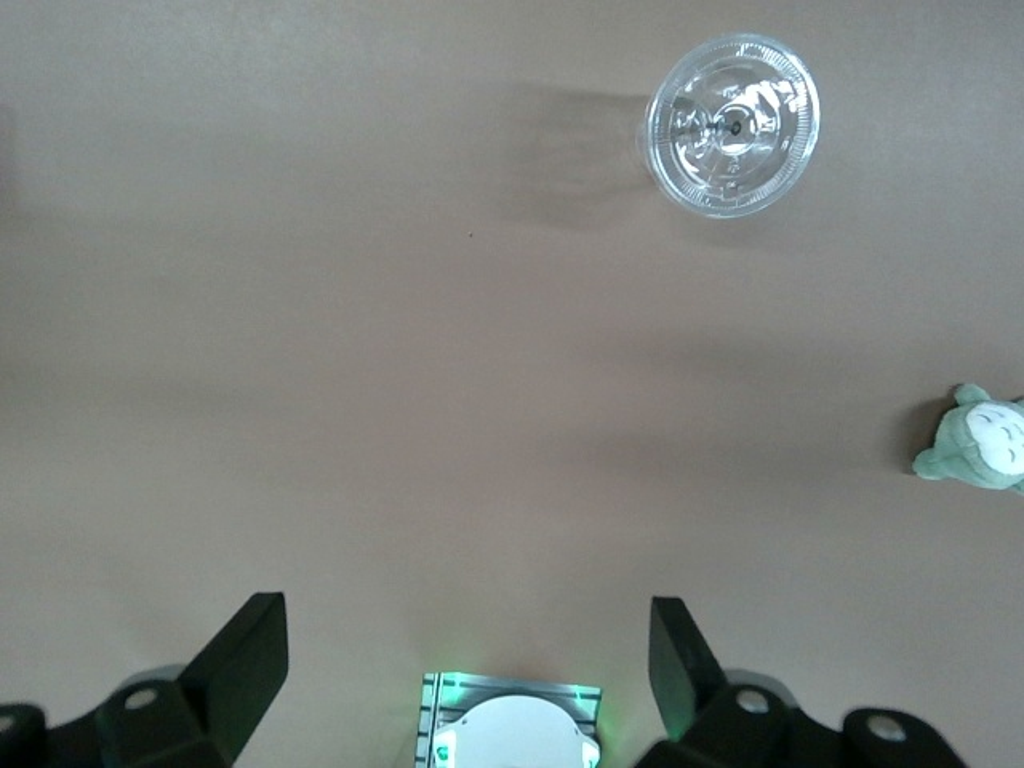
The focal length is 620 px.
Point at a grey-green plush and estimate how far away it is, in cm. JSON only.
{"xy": [975, 442], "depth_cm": 51.9}
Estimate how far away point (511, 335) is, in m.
0.542
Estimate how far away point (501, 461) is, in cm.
58.5
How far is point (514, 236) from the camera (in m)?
0.512
